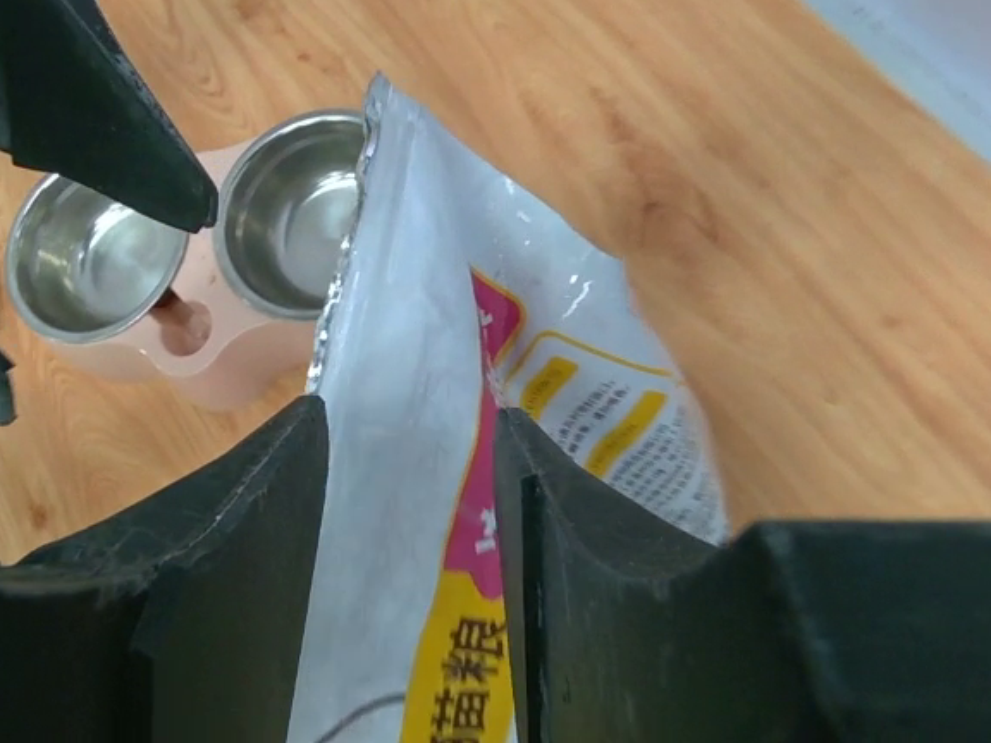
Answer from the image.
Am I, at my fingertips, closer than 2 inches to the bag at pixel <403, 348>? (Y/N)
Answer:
Y
